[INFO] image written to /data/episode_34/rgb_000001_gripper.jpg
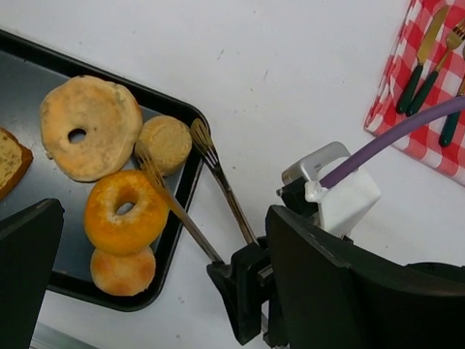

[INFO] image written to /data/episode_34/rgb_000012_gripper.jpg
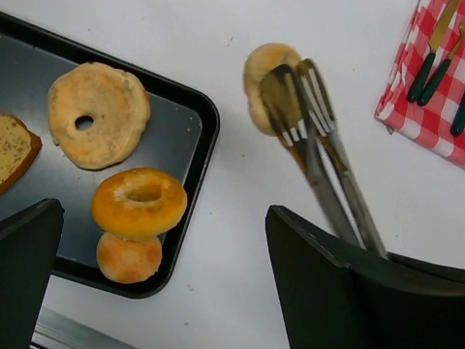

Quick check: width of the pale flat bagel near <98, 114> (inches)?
About 4.2 inches.
